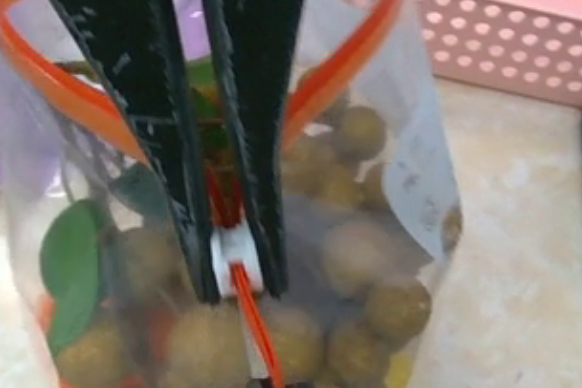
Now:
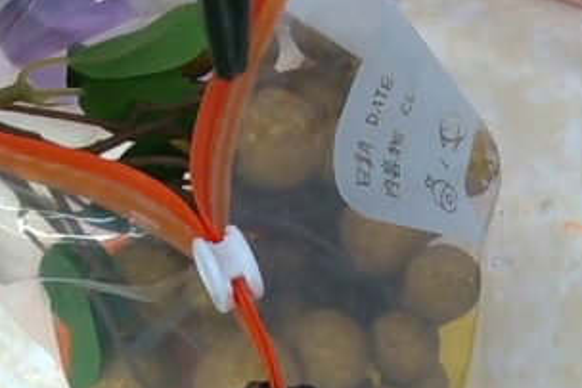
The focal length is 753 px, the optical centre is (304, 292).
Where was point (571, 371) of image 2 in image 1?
[470, 354]
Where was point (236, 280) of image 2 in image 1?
moved
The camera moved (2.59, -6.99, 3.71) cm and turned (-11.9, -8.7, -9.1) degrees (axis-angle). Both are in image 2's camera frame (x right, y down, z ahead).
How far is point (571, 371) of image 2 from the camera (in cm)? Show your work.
Same point in image 1: (470, 354)
Lens distortion: small
With the camera's turn undone = (470, 354) rotated by (11.9, 8.7, 9.1) degrees = (595, 233)
Disparity in y = 233 - 371 = -138 px
Pixels from centre = 233 - 292 = -59 px
Depth = (focal length * move down - pixels from centre * move ahead) / disparity = (753 * (-6.99) - (-59) * 3.71) / (-138) = (-5263.47 - (-218.89)) / (-138) = -5044.58 / (-138) = 36.6 cm
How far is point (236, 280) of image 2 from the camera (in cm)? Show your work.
Same point in image 1: it moved, so can't triangulate
Depth ≈ 14.0 cm
